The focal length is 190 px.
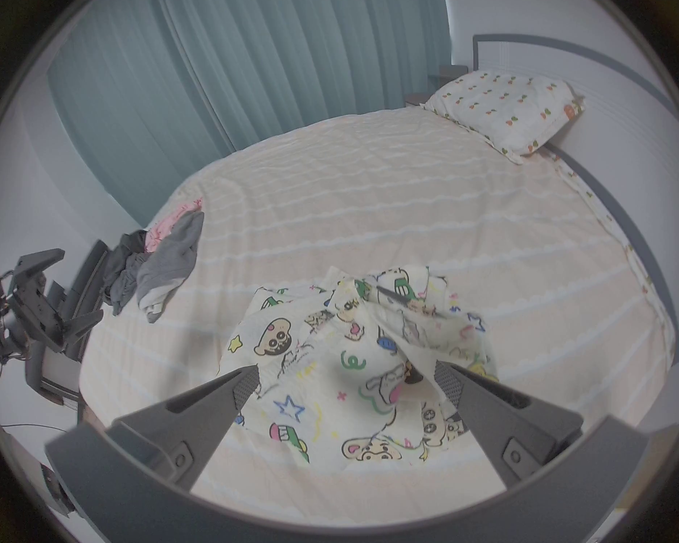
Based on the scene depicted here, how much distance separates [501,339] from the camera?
174 mm

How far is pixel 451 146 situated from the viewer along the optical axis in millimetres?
446

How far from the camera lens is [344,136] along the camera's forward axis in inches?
25.42

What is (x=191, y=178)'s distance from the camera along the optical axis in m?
0.993

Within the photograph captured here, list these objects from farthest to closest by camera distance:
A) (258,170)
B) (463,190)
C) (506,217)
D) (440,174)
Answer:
(258,170) > (440,174) > (463,190) > (506,217)

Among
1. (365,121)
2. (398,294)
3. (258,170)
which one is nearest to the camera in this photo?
(398,294)

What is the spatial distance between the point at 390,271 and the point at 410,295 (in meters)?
0.040

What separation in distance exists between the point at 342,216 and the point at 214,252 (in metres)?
0.305

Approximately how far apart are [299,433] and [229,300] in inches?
9.46

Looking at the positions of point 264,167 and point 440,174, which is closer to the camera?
point 440,174

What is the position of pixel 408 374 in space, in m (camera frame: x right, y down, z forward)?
(0.059, 0.088, 0.143)

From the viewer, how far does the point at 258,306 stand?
250 millimetres

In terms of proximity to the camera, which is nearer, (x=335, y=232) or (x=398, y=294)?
(x=398, y=294)

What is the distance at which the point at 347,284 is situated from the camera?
218mm

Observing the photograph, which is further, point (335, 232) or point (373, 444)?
point (335, 232)

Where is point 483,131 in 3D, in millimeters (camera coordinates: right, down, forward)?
(483, -475, 443)

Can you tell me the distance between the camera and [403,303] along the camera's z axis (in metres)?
0.189

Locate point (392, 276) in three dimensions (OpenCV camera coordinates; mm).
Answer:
(61, 6, 214)

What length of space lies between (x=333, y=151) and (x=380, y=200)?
34.7cm

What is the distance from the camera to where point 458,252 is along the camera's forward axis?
250 millimetres

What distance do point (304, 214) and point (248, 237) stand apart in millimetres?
133

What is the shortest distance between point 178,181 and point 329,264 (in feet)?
6.522

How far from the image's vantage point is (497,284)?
0.211 metres
